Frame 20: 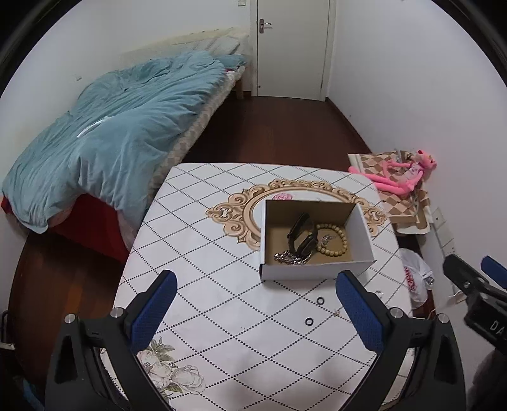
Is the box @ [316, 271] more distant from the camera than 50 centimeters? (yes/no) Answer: No
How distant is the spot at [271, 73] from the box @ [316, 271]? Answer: Roughly 236.3 centimeters.
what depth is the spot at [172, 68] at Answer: 122.8 centimeters or so.
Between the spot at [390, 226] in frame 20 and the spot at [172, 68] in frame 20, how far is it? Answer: About 188.3 centimeters apart.
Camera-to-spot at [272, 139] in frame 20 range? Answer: Roughly 142.2 centimeters from the viewpoint.
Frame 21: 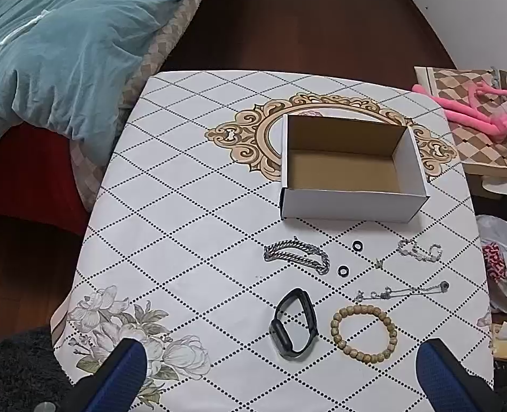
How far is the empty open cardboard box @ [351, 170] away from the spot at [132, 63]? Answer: Around 43.0 centimeters, point to point.
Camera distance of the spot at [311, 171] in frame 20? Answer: Roughly 49.0 centimeters from the viewpoint.
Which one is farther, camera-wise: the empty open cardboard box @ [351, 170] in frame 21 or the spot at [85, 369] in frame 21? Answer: The empty open cardboard box @ [351, 170] in frame 21 is further.
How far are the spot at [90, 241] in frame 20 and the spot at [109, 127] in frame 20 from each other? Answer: About 44.8 centimeters, straight-line.
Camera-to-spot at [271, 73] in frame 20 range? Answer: 184.9 centimeters, roughly.
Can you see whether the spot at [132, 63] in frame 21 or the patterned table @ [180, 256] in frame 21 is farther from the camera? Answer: The spot at [132, 63] in frame 21 is more distant.
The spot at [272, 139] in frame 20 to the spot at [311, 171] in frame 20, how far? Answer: My estimate is 104.4 centimeters.
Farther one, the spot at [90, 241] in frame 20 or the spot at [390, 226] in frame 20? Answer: That's the spot at [90, 241] in frame 20.
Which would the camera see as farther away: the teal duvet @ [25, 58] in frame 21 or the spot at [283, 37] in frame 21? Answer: It would be the spot at [283, 37] in frame 21.
